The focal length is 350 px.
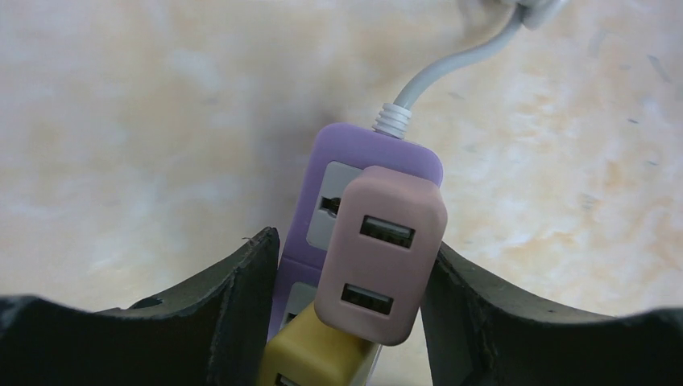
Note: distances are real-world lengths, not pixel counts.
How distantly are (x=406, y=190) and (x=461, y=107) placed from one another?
12.9cm

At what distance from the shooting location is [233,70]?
0.163 metres

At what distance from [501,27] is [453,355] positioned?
0.591 feet

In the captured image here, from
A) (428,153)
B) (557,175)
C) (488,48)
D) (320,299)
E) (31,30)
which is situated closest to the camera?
(320,299)

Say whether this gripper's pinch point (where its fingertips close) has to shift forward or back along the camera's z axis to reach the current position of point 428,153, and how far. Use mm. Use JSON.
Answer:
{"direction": "back", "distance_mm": 27}

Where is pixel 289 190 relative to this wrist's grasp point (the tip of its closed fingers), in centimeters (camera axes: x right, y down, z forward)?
(-2.9, -2.0, 2.7)

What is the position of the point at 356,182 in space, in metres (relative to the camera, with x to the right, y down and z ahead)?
(0.002, -0.002, 0.086)

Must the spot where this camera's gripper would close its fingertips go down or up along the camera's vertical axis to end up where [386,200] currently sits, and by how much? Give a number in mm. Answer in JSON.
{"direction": "up", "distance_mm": 17}

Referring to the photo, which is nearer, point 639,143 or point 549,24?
point 549,24

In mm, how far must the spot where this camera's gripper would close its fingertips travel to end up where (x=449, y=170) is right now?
82

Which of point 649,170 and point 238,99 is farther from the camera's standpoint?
point 649,170

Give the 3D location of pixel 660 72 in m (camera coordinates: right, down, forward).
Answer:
(0.208, -0.080, 0.228)

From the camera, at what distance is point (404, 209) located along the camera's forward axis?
0.277 ft

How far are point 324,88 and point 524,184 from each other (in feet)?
0.438

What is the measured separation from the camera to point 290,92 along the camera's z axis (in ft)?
0.560

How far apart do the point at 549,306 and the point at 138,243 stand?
0.166m

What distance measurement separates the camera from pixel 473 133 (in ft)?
0.650

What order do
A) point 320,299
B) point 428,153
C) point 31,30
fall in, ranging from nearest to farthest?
point 320,299 < point 428,153 < point 31,30

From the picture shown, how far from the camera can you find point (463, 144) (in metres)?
0.197

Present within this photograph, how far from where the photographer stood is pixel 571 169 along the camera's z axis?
21.8 cm

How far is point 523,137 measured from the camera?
20.7 cm

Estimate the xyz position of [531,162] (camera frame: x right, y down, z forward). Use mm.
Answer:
(112, -18, 210)

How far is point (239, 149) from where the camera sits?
0.168 metres

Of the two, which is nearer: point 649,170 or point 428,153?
point 428,153

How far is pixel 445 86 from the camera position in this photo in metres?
0.191

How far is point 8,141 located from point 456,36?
21.6 centimetres

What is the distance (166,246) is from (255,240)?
6.3cm
